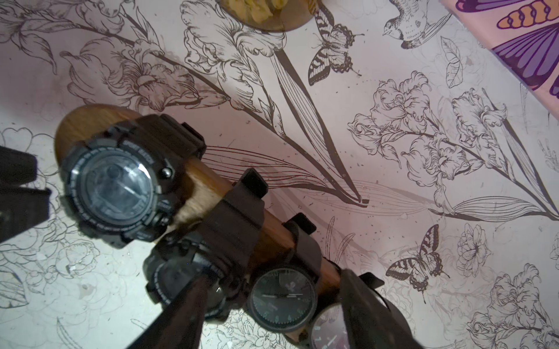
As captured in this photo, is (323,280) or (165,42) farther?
(165,42)

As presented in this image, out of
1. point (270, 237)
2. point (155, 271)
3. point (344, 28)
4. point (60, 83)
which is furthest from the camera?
point (344, 28)

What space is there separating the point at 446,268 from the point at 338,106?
234mm

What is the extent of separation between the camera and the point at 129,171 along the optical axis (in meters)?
0.090

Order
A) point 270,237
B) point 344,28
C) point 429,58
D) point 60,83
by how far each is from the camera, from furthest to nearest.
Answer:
point 429,58 > point 344,28 > point 60,83 > point 270,237

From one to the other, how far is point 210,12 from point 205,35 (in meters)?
0.024

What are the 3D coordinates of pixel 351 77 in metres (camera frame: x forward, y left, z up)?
(0.232, -0.091, 0.103)

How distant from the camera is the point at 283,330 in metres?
0.115

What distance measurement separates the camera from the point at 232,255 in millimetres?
93

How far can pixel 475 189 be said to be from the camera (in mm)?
263

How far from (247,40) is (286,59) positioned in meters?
0.046

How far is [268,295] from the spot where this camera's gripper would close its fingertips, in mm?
22

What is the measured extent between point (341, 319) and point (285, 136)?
0.154 metres

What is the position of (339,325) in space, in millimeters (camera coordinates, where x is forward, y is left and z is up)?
(119, -40, -87)

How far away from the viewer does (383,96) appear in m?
0.240

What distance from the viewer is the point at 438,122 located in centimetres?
25.6

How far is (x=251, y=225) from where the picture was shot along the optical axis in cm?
10.6

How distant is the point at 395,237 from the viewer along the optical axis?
0.768ft

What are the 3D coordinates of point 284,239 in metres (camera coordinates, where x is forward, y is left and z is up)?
(0.121, -0.006, -0.039)

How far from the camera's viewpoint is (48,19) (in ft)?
0.566

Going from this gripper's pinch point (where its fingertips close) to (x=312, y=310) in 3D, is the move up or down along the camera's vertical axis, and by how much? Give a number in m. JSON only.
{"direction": "down", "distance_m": 0.024}

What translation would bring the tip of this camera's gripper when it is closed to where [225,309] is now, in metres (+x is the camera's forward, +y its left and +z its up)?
(0.002, 0.025, -0.013)

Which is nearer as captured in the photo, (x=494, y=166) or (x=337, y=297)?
(x=337, y=297)

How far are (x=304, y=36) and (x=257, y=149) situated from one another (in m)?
0.133

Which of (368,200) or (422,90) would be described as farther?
(422,90)

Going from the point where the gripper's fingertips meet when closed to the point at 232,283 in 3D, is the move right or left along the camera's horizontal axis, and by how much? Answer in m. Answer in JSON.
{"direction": "left", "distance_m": 0.021}
